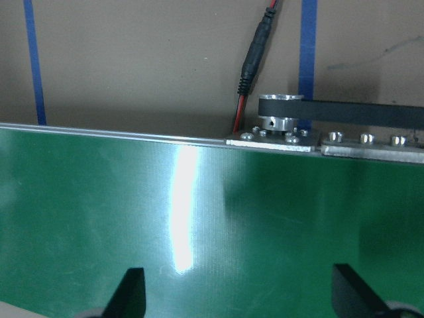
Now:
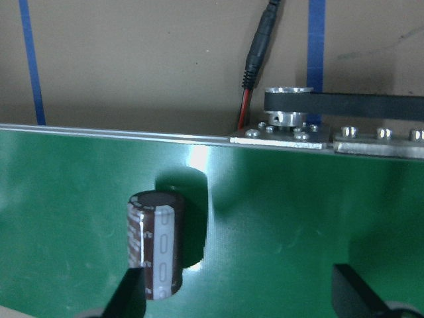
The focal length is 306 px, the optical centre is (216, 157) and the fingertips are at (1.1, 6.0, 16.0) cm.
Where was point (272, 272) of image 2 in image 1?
[263, 264]
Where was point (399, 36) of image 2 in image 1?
[384, 50]
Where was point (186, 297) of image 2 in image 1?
[181, 291]
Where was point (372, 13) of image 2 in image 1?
[359, 28]
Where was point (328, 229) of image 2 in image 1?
[315, 223]
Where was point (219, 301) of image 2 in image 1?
[213, 294]
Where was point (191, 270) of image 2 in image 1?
[186, 266]
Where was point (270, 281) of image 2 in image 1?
[261, 273]
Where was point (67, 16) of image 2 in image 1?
[71, 21]
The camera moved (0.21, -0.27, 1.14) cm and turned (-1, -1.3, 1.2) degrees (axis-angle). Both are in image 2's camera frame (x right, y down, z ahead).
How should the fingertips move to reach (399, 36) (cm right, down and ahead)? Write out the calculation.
Match in image 1: (384, 50)
Lens distortion: small
Corrected for the turn = (384, 50) rotated by (1, 1.3, -1.2) degrees = (392, 39)
Parallax in x = 392 - 399 = -7 px, too small to triangulate
Depth by eye ≈ 18.0 cm
Right of the camera = (x - centre x) · depth / focal length = (399 - 216) · 18.0 / 306 = 10.8 cm
Down from the camera = (y - centre y) · depth / focal length = (36 - 157) · 18.0 / 306 = -7.1 cm
Offset = (right, down, depth) - fingertips = (10.8, -7.1, 18.0) - (1.1, 6.0, 16.0) = (9.7, -13.1, 2.0) cm
If I closed now, would that point be between the fingertips? no
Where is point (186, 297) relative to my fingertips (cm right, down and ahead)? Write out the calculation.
Match in image 1: (181, 291)
Lens distortion: small
Corrected for the turn = (181, 291) rotated by (1, 1.3, -1.2) degrees = (191, 285)
Parallax in y = 285 - 297 = -12 px
Pixels from centre = 285 - 157 = 128 px
Depth = (focal length · move down - pixels from centre · move ahead) / parallax = (306 · (-0.27) - 128 · 1.14) / (-12) = (-82.62 - 145.92) / (-12) = -228.54 / (-12) = 19.0 cm
Right of the camera = (x - centre x) · depth / focal length = (186 - 216) · 19.0 / 306 = -1.9 cm
Down from the camera = (y - centre y) · depth / focal length = (297 - 157) · 19.0 / 306 = 8.7 cm
Offset = (right, down, depth) - fingertips = (-1.9, 8.7, 19.0) - (1.1, 6.0, 16.0) = (-3.0, 2.7, 3.0) cm
If I closed now, would that point be between the fingertips? no
